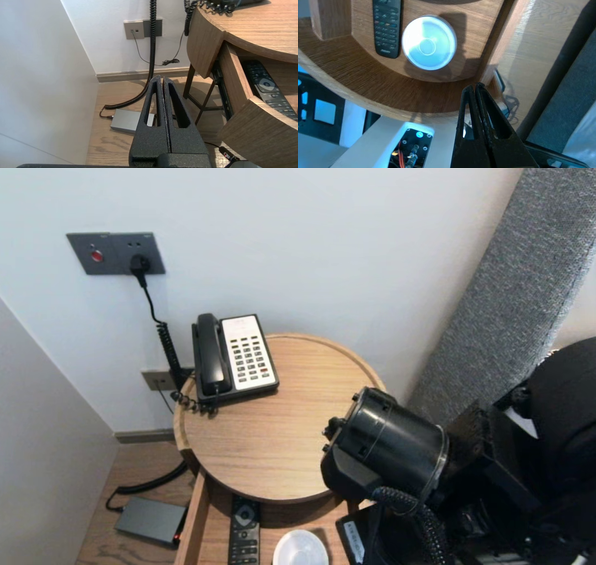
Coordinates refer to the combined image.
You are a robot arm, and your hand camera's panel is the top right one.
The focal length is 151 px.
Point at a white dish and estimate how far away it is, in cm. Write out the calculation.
Location: (429, 42)
Opposite edges: (409, 22), (449, 62)
Size in pixels = √((449 − 409)² + (62 − 22)²) = 57 px
Actual size ≈ 8.1 cm
Distance = focal length × actual size ÷ size in pixels = 151 × 8.1 ÷ 57 = 21.5 cm
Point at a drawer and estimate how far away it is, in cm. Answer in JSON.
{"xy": [367, 93], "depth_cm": 23.4}
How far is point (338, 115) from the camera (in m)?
0.36
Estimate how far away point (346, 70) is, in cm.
24.2
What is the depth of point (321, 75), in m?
0.21
